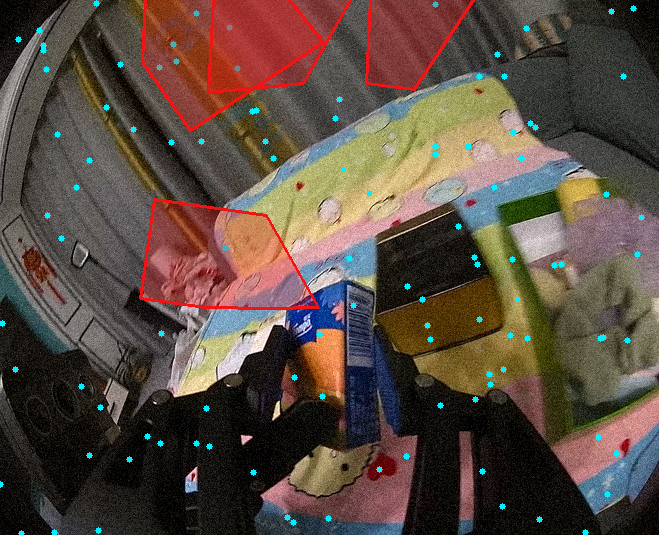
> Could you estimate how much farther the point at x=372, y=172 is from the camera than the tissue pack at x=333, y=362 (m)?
Roughly 0.512 metres.
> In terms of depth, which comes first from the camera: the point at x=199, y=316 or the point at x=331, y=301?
The point at x=331, y=301.
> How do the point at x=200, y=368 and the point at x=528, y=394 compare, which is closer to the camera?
The point at x=528, y=394.
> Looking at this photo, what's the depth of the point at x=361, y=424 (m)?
Roughly 0.085 metres.
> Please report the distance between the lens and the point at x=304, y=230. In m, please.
Roughly 0.708 metres.
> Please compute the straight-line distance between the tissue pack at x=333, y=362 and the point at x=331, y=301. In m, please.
Roughly 0.026 metres.
